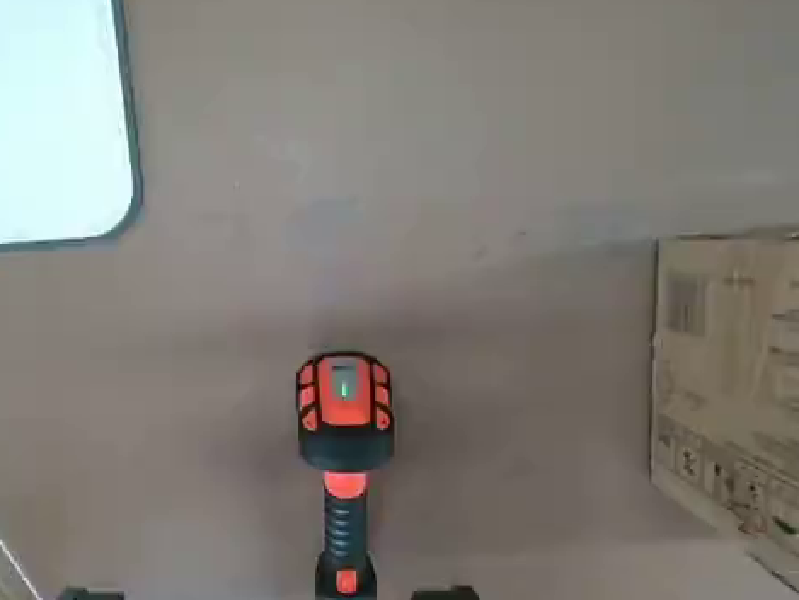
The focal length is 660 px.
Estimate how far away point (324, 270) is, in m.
0.514
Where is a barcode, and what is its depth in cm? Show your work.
Pixel: (685, 292)
Endpoints: (685, 275), (685, 333)
Apparent span = 333 − 275 = 58 px
Real span ≈ 4.1 cm
Distance = focal length × real span ÷ apparent span = 660 × 4.1 ÷ 58 = 46.7 cm
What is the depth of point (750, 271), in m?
0.395
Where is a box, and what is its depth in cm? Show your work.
Pixel: (753, 340)
Endpoints: (752, 236), (752, 553)
Apparent span = 553 − 236 = 317 px
Real span ≈ 19.7 cm
Distance = focal length × real span ÷ apparent span = 660 × 19.7 ÷ 317 = 41.0 cm
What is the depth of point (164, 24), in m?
0.475
